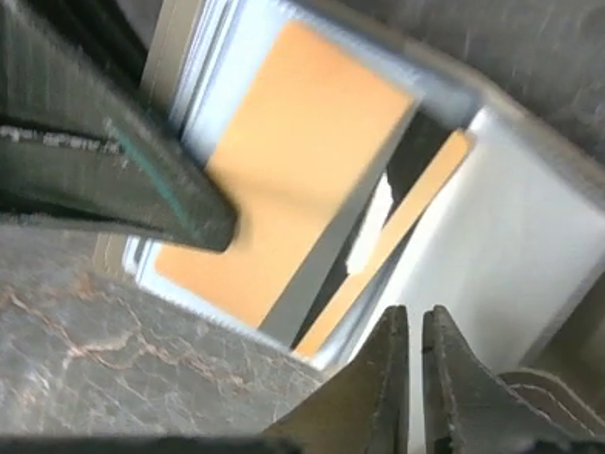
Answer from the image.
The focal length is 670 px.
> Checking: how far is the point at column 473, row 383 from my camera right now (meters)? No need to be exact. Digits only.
0.09
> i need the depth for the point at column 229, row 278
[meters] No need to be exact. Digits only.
0.20
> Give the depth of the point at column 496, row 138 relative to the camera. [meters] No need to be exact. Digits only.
0.16
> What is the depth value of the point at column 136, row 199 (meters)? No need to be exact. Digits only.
0.19
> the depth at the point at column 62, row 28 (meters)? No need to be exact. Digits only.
0.17
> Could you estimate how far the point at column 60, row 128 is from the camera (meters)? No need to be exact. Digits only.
0.18
